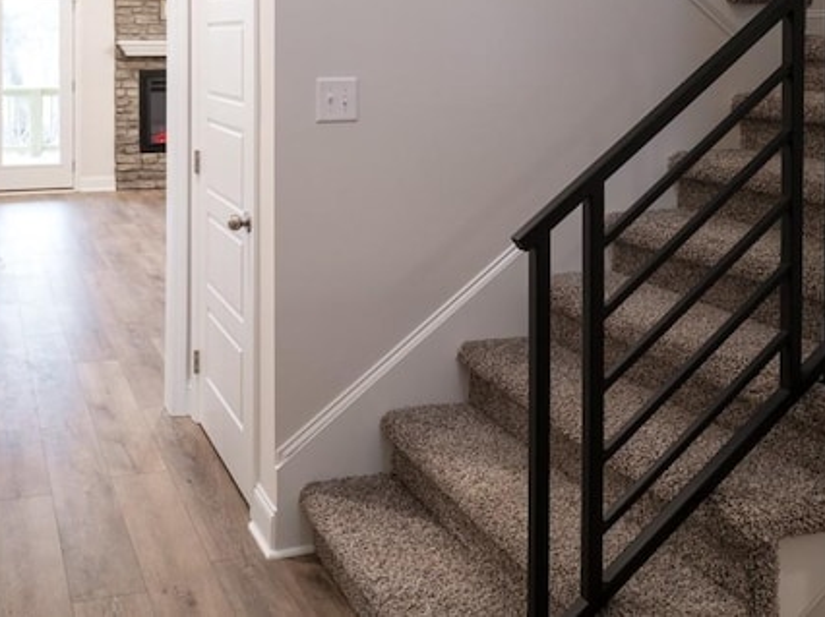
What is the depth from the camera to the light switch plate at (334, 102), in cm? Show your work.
Edge pixels: (336, 77), (336, 122)
Real span across the view: about 12.7 cm
Apparent span = 122 - 77 = 45 px
Focal length: about 1220 px
Distance from the camera = focal length * real span / apparent span = 1220 * 12.7 / 45 = 344.3 cm
